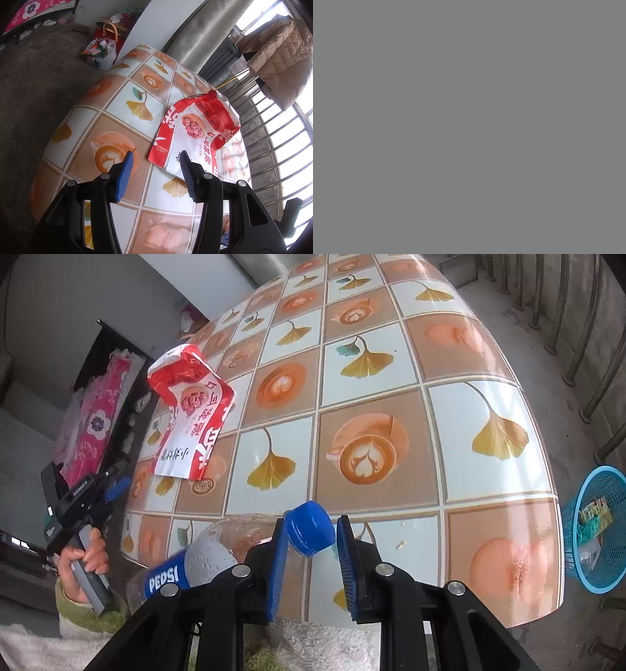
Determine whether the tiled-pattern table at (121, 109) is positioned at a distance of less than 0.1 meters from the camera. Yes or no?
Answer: No.
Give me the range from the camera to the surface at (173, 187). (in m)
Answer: Estimated at 0.160 meters.
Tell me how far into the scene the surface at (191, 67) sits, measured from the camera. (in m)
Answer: Depth: 0.826 meters.
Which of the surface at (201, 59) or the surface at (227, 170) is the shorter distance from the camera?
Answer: The closer one is the surface at (227, 170).
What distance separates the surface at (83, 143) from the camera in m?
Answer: Its depth is about 0.122 meters.
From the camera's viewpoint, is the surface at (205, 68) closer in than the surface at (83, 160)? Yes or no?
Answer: No.
